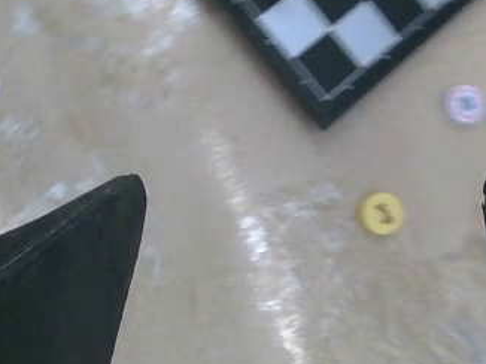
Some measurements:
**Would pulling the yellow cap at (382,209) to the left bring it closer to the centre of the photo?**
yes

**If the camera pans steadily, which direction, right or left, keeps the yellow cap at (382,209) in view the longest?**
right

